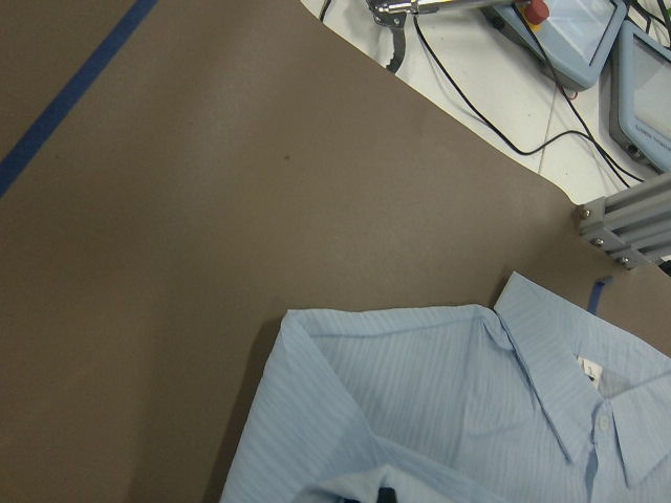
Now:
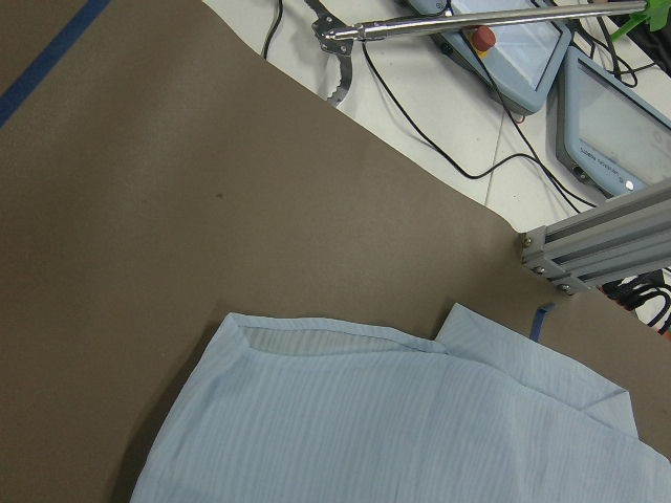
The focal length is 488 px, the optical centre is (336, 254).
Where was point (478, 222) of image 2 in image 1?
[536, 193]
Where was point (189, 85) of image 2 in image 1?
[256, 50]
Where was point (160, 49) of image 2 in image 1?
[229, 15]
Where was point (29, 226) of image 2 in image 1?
[113, 181]
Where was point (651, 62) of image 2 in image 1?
out of view
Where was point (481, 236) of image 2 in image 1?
[539, 206]
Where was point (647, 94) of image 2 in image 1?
out of view
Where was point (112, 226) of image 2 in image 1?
[187, 184]
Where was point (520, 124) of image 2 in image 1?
[573, 100]
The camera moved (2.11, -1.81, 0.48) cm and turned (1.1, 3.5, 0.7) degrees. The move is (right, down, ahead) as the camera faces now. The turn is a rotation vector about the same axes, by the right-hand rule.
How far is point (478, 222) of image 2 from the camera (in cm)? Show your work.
In image 1: (536, 193)
Lens distortion: small
Corrected for the turn = (536, 193) rotated by (-1.1, -3.5, -0.7) degrees = (501, 202)
Parallax in x = 501 − 478 = 23 px
Pixels from centre = 501 − 336 = 165 px
Depth = (focal length × move right − pixels from centre × move ahead) / parallax = (488 × 2.11 − 165 × 0.48) / 23 = (1029.68 − 79.2) / 23 = 950.48 / 23 = 41.3 cm
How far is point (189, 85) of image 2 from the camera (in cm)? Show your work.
In image 1: (256, 50)
Lens distortion: small
Corrected for the turn = (256, 50) rotated by (-1.1, -3.5, -0.7) degrees = (223, 60)
Parallax in x = 223 − 189 = 34 px
Pixels from centre = 223 − 336 = -113 px
Depth = (focal length × move right − pixels from centre × move ahead) / parallax = (488 × 2.11 − (-113) × 0.48) / 34 = (1029.68 − (-54.24)) / 34 = 1083.92 / 34 = 31.9 cm
